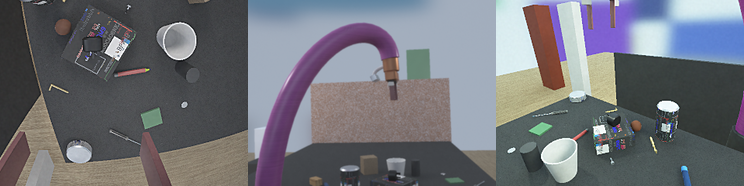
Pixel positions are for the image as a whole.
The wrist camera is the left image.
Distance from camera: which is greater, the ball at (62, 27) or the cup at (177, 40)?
the cup
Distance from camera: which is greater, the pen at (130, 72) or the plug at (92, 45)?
the pen
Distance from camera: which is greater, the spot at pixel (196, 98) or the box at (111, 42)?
the spot at pixel (196, 98)
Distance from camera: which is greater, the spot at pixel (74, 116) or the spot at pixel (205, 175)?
the spot at pixel (205, 175)
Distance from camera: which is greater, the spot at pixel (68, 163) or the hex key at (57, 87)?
the spot at pixel (68, 163)
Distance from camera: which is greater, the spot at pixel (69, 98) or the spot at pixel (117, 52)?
the spot at pixel (69, 98)
